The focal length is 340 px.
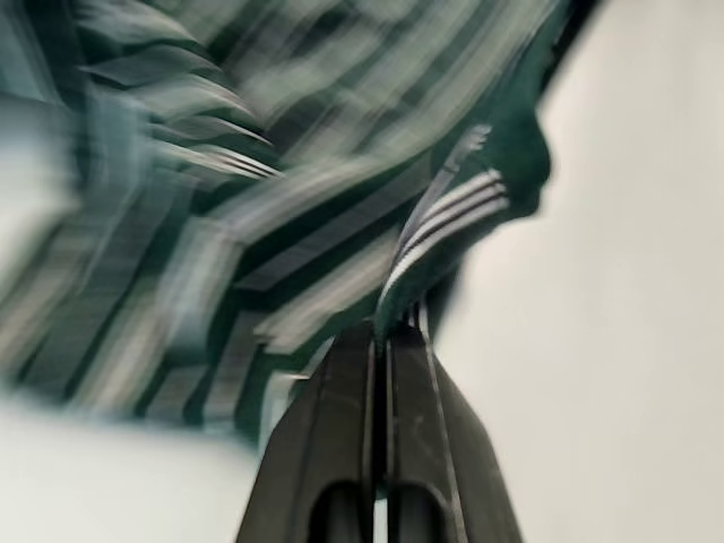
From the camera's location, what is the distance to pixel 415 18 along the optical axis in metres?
0.227

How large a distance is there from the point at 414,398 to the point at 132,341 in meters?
0.123

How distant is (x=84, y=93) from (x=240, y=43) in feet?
0.285

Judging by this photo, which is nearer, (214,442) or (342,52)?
(214,442)

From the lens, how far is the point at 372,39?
0.217 metres

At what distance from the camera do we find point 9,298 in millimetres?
139

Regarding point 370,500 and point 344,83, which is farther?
point 344,83

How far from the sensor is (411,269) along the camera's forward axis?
81 mm

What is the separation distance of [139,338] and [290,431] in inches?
4.13

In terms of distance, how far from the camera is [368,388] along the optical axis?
0.212 feet

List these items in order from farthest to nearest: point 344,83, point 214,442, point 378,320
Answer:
point 344,83 > point 214,442 > point 378,320

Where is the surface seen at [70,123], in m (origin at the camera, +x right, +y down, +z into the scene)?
(-0.141, -0.081, 0.160)

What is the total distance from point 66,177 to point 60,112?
0.037m

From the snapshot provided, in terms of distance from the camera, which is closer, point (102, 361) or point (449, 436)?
point (449, 436)

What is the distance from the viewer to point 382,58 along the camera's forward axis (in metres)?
0.212

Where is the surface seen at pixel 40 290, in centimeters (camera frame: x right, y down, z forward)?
(-13.6, -0.2, 14.0)

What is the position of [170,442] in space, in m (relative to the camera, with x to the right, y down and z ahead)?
(-0.075, 0.055, 0.129)

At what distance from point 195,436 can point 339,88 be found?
190 mm

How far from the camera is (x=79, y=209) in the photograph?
0.491ft

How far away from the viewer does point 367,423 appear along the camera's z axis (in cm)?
6.0

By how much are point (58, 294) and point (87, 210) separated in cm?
3.8

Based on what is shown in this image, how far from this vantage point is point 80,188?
15.2cm

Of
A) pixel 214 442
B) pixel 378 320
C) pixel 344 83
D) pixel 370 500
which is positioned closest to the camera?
pixel 370 500
